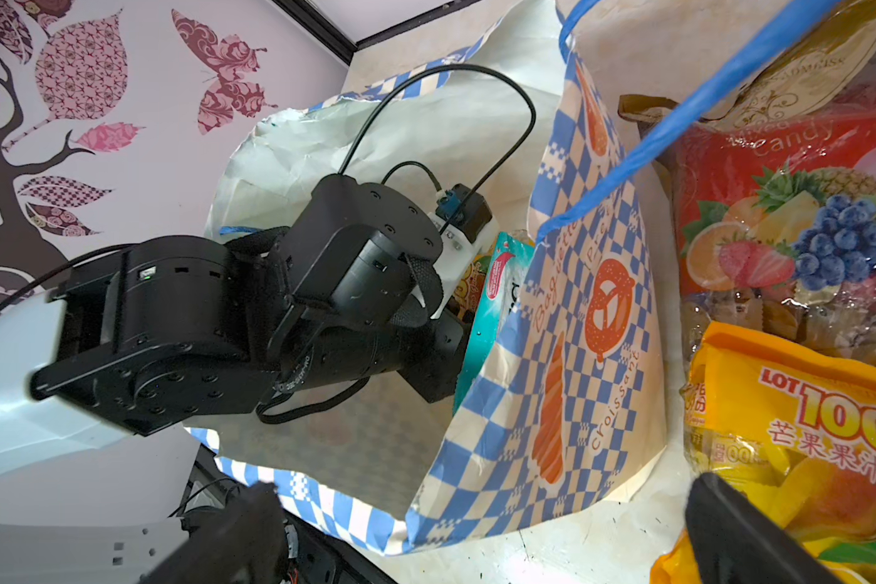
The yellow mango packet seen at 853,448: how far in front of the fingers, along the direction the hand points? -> 2.9 in.
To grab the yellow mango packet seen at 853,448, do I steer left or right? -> Right.
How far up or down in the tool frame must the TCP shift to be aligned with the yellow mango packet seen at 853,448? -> 2.9 in down.
